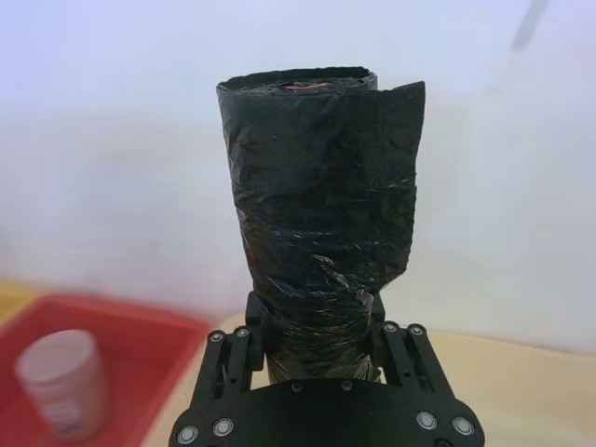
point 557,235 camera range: 0.263 m
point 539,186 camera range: 0.250 m
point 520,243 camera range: 0.272 m
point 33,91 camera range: 0.289 m
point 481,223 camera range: 0.271 m
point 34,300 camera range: 0.353 m
